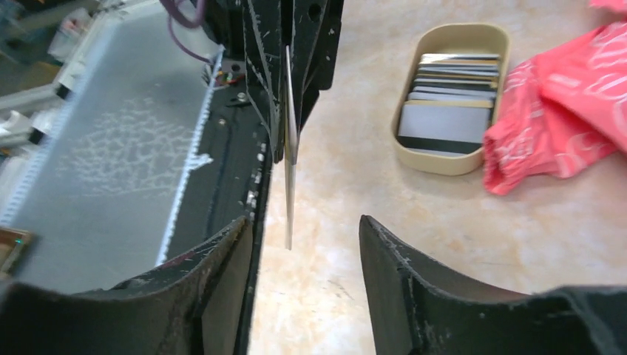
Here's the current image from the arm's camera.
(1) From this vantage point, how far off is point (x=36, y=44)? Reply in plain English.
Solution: I'd say 296.8 centimetres.
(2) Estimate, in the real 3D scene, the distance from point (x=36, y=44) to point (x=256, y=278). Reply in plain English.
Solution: Just about 389.5 centimetres.
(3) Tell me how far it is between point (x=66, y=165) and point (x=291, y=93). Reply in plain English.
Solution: They're about 59.3 centimetres apart.
